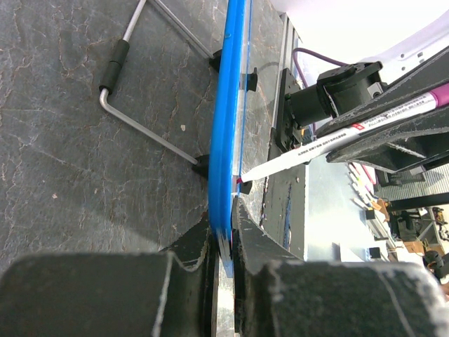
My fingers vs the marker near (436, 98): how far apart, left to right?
Maybe 0.123 meters to the right.
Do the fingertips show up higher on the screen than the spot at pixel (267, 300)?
Yes.
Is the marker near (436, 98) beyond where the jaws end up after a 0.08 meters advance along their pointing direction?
no
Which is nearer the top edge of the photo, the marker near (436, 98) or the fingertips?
The marker near (436, 98) is closer to the top edge than the fingertips.
